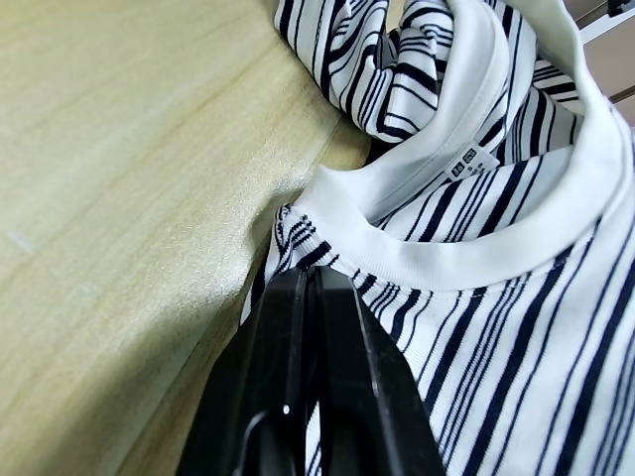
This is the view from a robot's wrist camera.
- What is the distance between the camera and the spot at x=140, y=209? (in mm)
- 87 millimeters
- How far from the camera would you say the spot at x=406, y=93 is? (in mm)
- 125 millimeters
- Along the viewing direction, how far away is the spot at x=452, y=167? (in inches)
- 5.0 inches
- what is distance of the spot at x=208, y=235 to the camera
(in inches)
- 3.8 inches
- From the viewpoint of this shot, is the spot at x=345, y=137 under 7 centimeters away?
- no
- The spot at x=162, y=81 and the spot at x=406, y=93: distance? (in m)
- 0.093 meters
